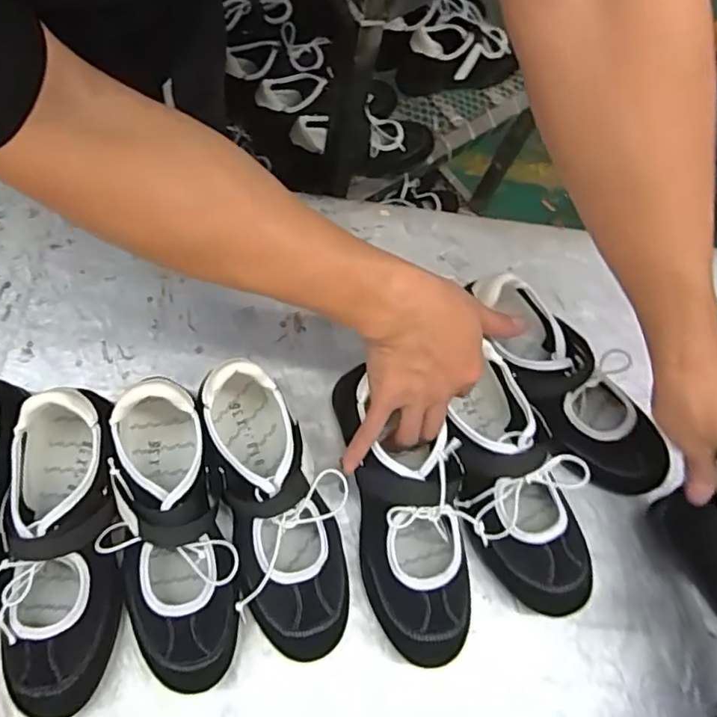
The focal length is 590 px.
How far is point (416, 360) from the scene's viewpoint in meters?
0.419

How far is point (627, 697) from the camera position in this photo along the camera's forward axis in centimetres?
50.8

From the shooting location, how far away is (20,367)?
521mm

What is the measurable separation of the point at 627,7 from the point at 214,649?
474 mm

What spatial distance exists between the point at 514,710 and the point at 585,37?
1.577 ft

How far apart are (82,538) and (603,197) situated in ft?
1.387

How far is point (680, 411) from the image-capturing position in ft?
1.373

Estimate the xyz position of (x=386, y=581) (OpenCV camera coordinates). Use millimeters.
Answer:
(19, 169, 462)

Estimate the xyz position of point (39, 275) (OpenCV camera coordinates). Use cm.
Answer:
(-32.1, -8.4, 55.6)

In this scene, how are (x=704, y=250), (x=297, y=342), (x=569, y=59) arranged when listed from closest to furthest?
(x=569, y=59) → (x=704, y=250) → (x=297, y=342)

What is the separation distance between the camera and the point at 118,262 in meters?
0.568

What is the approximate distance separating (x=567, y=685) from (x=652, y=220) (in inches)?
14.77

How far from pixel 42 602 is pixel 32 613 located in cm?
1.0

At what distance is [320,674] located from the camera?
0.483 metres

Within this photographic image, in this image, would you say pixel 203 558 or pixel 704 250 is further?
pixel 203 558

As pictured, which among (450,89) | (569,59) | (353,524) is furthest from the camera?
(450,89)

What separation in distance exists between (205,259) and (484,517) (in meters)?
0.306

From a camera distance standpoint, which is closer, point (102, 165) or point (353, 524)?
point (102, 165)

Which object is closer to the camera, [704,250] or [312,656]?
[704,250]

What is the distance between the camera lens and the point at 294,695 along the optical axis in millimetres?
477

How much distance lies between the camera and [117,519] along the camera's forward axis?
1.433 feet

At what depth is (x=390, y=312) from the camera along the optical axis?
38.7 centimetres

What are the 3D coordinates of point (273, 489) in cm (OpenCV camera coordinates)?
(-6.5, 9.5, 43.2)
